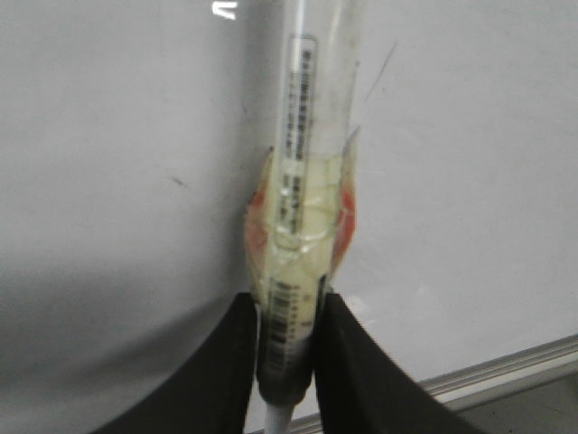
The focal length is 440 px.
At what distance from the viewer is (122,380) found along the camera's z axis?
0.141 meters

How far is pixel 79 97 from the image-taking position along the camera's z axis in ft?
0.349

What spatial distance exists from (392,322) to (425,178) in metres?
0.056

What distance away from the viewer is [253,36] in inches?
4.32

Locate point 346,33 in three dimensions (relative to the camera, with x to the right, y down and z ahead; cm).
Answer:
(1.0, -3.1, 8.2)

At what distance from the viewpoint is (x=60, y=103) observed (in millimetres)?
106

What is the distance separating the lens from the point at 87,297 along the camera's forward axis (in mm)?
127

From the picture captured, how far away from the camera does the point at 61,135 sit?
4.28 inches

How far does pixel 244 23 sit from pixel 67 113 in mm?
47

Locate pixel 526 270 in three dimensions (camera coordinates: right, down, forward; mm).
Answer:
(89, 27, 170)

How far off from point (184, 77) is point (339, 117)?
4.5cm

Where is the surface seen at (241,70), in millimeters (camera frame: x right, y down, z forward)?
(-12, -32, 112)

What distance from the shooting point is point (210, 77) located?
0.111m

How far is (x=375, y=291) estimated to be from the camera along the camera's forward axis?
0.507 ft

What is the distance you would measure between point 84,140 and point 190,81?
30mm

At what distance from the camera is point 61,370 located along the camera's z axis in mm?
134

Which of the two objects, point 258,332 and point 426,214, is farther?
point 426,214

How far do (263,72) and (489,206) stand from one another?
9.1 centimetres

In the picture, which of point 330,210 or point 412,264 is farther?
point 412,264

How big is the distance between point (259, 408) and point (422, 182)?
0.099 meters

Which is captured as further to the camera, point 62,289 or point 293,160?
point 62,289

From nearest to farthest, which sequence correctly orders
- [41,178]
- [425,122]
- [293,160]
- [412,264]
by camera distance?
[293,160], [41,178], [425,122], [412,264]

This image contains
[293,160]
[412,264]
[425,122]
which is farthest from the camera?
[412,264]
